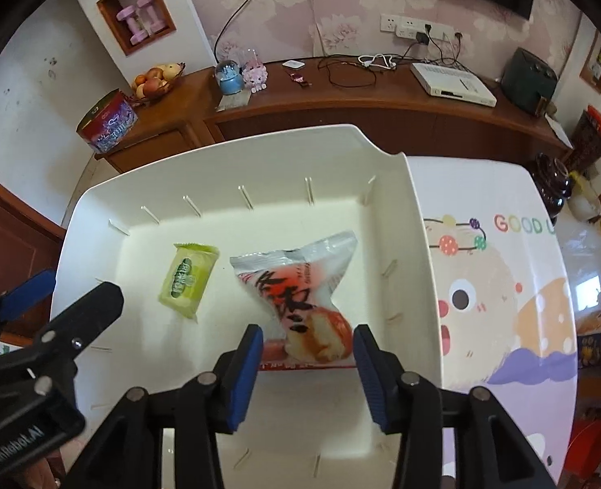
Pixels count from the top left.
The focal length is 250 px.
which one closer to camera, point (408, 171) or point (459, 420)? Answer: Point (459, 420)
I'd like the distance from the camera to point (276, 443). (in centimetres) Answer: Approx. 15.2 cm
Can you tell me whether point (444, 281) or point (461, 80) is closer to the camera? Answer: Point (444, 281)
